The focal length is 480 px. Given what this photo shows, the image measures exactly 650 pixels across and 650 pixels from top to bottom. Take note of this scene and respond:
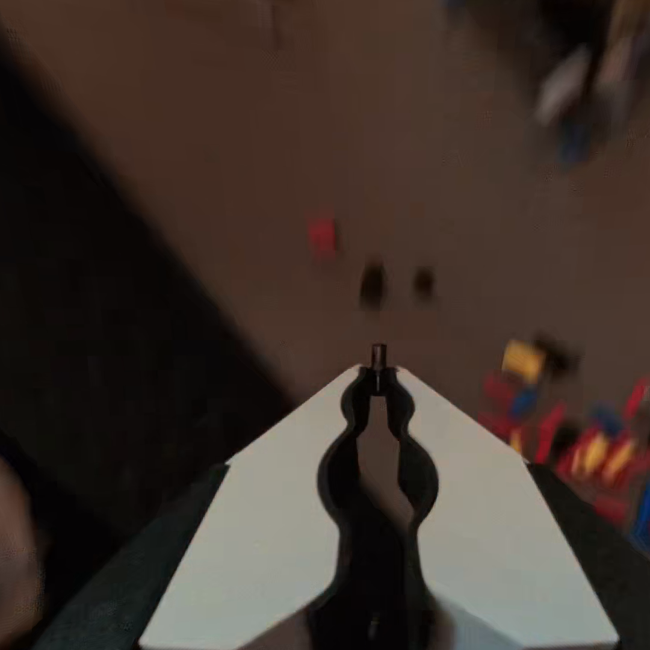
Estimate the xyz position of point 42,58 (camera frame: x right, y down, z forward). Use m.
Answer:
(-0.098, -0.090, 0.212)

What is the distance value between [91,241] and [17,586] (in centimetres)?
26.3

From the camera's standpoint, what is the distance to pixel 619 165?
0.178m

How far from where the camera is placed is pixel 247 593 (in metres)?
0.066

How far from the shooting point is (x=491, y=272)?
0.192 m

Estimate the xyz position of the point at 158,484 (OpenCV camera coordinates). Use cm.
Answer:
(-6.9, 7.0, 20.8)

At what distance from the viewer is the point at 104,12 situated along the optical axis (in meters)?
0.206

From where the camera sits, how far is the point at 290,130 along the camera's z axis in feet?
0.653

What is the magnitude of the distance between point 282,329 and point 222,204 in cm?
5.2

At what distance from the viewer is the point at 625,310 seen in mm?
184

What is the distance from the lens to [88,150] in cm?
21.5

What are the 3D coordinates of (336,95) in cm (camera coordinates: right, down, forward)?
(0.7, -7.8, 19.4)

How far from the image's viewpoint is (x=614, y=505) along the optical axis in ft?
0.641

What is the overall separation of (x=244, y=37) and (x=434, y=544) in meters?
0.187

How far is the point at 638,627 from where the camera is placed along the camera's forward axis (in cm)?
5.4
